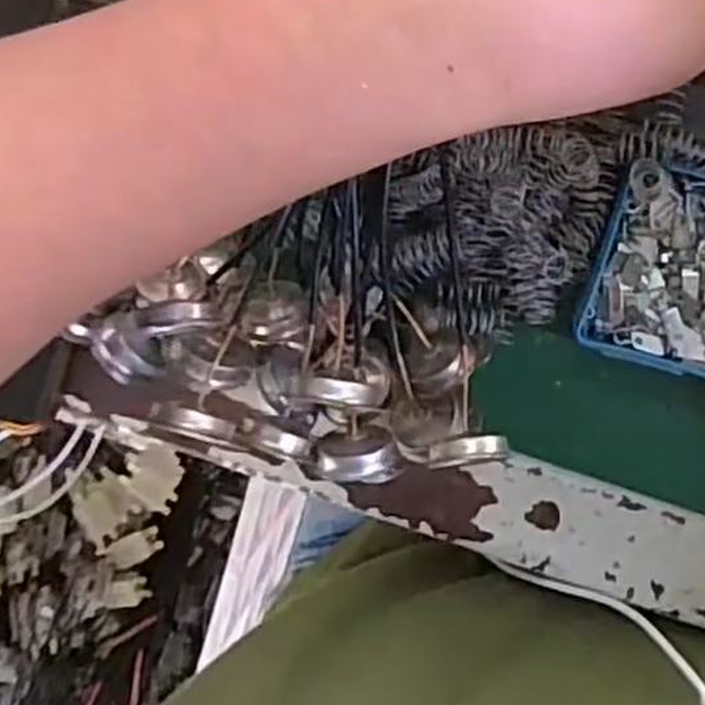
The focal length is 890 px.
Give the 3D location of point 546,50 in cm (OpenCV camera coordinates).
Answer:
(4.0, -6.3, 17.5)

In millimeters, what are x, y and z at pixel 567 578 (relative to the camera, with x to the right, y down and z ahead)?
(81, 83, 344)

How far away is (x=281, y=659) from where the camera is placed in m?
0.32

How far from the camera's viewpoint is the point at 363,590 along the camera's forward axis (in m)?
0.36

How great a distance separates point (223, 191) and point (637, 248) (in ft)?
0.55

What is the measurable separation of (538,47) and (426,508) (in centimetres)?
21.4

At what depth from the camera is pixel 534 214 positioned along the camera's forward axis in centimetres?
29.3

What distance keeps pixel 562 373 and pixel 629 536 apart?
0.06 m

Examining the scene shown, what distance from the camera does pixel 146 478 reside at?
0.90 metres

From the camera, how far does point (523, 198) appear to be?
0.951 feet

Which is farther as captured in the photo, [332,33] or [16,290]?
[16,290]

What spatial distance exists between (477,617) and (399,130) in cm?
22.9

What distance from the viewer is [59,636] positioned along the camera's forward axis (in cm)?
88.6

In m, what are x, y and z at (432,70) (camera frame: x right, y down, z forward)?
(0.016, -0.058, 0.175)

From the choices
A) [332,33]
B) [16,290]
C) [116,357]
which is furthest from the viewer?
[116,357]

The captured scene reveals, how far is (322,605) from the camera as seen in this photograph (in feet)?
1.13

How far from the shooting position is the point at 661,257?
297 millimetres

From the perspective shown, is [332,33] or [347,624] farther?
[347,624]

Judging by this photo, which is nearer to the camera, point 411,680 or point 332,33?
point 332,33

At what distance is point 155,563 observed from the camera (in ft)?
3.02

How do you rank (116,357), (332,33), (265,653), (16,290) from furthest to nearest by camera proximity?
(265,653) > (116,357) > (16,290) > (332,33)

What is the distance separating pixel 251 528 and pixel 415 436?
0.53m

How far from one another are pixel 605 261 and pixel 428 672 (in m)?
0.16
